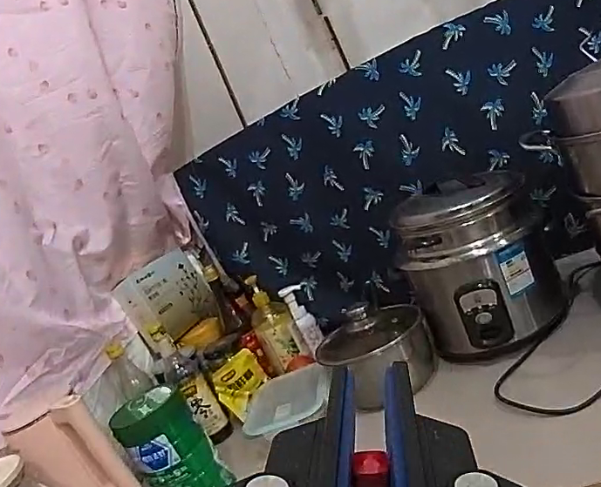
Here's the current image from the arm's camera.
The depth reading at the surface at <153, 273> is 114.7 centimeters.
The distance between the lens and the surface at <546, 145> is 91.7 centimeters.
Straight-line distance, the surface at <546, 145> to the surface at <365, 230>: 41.7 centimeters.
